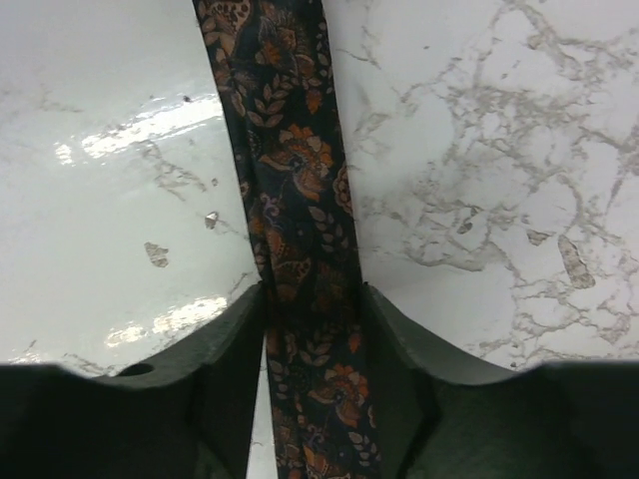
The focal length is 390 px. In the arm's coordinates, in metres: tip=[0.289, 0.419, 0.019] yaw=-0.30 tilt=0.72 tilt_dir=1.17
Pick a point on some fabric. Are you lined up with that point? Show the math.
Fabric: pixel (267, 47)
Spot straight below the gripper: (312, 294)
Offset right in the image: about -0.015 m
Offset up in the image: about 0.087 m
Image right, in the arm's axes = (cos(yaw), sin(yaw)) = (cos(-0.30), sin(-0.30)) = (0.955, -0.296)
Image up, in the arm's axes = (-sin(yaw), cos(yaw)) = (0.296, 0.955)
Move = offset right * image right + offset up * image up = -0.015 * (0.955, -0.296) + 0.087 * (0.296, 0.955) = (0.011, 0.088) m
Goal = tip + move = (0.289, 0.419) + (0.011, 0.088) = (0.300, 0.507) m
Length of the move = sqrt(0.011^2 + 0.088^2) = 0.089 m
Lined up (within 0.02 m)? 0.089 >= 0.02, so no
